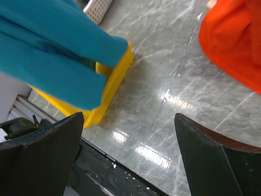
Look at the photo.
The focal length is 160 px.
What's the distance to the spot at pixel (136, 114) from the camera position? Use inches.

16.1 in.

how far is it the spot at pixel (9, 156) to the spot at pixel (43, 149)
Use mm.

24 mm.

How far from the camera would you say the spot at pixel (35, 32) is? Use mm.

228 mm.

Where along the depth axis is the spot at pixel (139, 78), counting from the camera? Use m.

0.432 m.

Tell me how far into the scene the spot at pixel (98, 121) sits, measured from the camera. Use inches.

17.1 in.

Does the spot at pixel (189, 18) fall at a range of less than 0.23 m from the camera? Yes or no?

No.

